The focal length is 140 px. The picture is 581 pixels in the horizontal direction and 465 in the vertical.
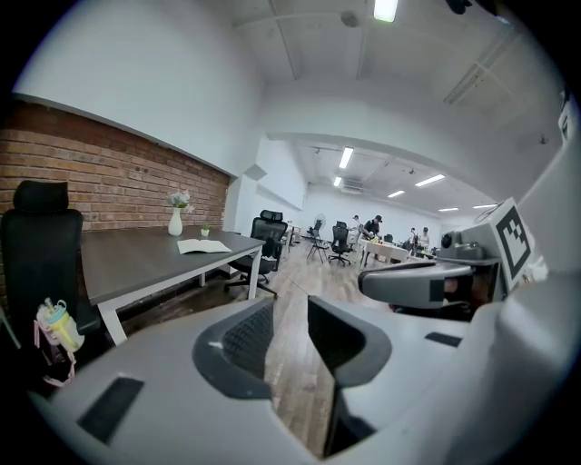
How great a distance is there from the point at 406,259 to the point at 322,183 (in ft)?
12.750

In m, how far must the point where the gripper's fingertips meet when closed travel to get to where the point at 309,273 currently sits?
2.551

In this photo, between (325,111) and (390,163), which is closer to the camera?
(325,111)

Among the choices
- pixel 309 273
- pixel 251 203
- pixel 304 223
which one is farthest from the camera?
pixel 304 223

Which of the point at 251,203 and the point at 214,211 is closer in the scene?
the point at 214,211

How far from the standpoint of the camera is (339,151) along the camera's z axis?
3.151m

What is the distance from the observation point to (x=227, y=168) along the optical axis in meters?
1.397

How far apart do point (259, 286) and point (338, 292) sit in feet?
3.965

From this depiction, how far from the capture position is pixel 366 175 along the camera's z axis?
4300 millimetres

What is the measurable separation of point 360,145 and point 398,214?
4675 mm

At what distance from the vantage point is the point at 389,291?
0.304 feet

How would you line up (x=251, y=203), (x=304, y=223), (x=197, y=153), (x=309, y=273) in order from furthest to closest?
(x=304, y=223) → (x=309, y=273) → (x=251, y=203) → (x=197, y=153)

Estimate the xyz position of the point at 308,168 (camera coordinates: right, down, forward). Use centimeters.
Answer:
(66.2, -238.1, 475.0)

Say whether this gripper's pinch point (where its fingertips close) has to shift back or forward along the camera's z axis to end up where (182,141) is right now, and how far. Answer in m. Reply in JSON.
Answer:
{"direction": "forward", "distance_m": 0.679}

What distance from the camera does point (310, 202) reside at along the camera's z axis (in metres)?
5.340

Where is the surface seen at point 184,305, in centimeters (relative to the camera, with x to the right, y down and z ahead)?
(-101.2, 70.1, 102.5)

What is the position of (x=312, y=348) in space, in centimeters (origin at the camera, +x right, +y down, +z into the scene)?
(18.7, 96.5, 93.0)

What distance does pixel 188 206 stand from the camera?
2.761 ft

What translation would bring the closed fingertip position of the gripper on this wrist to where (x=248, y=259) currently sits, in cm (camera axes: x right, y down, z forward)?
(-46.3, 23.5, 131.9)

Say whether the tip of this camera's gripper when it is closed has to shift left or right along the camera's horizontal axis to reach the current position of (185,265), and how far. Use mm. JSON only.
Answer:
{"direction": "left", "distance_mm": 437}

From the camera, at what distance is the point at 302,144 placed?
3.202 meters

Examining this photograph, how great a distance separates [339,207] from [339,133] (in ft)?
13.131

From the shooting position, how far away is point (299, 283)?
2.059m

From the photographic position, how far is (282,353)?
84.6cm

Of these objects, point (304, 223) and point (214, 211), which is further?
point (304, 223)

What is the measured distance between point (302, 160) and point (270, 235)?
338.9 cm

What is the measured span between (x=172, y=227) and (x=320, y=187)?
17.123 feet
